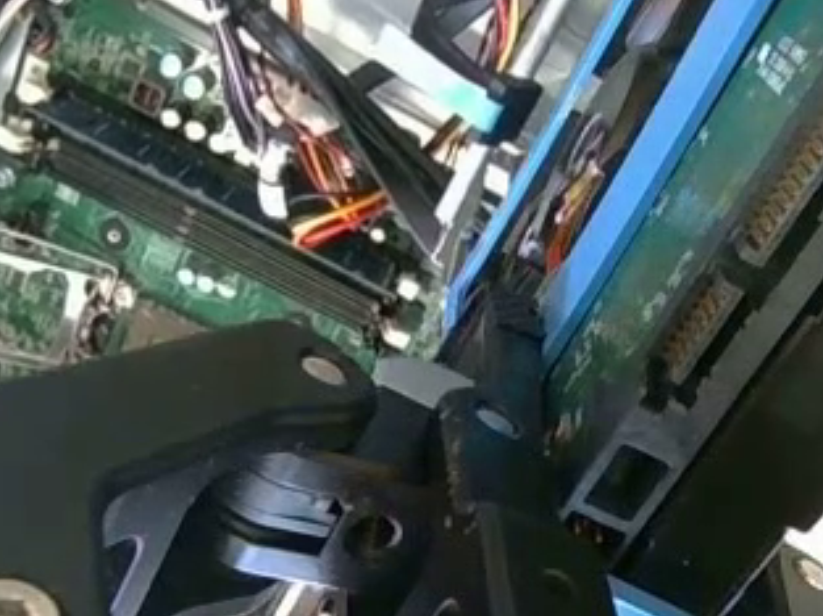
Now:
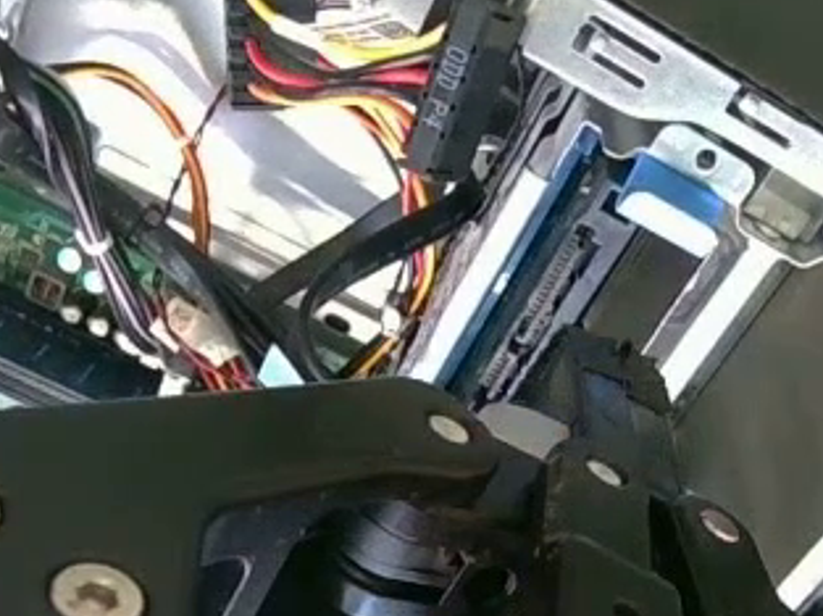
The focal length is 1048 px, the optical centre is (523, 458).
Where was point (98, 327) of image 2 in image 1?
[194, 132]
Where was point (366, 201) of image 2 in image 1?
hidden
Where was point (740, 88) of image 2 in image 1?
out of view
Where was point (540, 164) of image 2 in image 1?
out of view
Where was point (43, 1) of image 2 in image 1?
out of view
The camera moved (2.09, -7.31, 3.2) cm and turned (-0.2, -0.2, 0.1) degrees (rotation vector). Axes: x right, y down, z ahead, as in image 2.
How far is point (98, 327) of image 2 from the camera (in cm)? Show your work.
Same point in image 1: (194, 132)
Lens distortion: small
With the camera's turn undone = (194, 132) rotated by (0.2, 0.2, -0.1) degrees = (197, 129)
Parallax in y = 129 - 327 = -198 px
Pixels from centre = 129 - 458 = -329 px
Depth = (focal length * move down - pixels from centre * move ahead) / parallax = (1048 * (-7.31) - (-329) * 3.2) / (-198) = (-7660.88 - (-1052.8)) / (-198) = -6608.08 / (-198) = 33.4 cm
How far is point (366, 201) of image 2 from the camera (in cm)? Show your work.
Same point in image 1: hidden, so can't triangulate
Depth: about 33.4 cm
